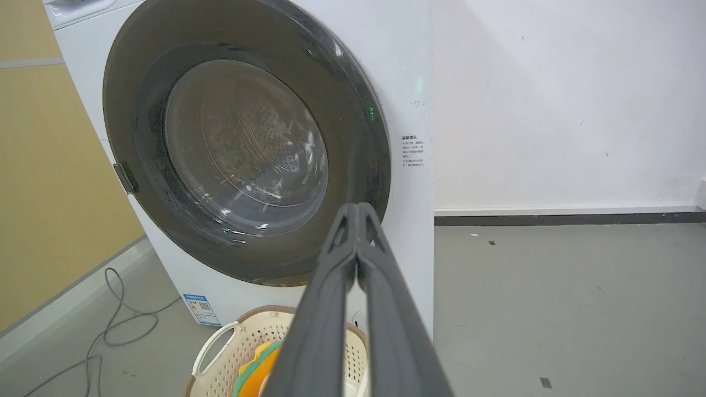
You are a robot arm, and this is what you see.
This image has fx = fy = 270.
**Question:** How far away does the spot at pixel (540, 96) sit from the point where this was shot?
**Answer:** about 75.1 centimetres

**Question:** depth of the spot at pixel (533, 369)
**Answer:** about 52.8 centimetres

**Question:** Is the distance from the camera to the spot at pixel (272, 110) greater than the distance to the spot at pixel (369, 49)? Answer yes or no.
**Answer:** yes

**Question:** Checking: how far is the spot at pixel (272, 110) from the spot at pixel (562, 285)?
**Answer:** about 82.5 centimetres

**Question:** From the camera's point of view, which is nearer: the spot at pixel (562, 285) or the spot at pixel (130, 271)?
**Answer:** the spot at pixel (562, 285)

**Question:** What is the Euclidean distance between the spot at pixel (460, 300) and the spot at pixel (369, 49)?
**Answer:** about 64.4 centimetres

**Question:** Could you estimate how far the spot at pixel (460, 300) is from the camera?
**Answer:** about 70.4 centimetres

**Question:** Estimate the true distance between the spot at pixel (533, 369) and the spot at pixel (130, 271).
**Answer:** about 134.5 centimetres

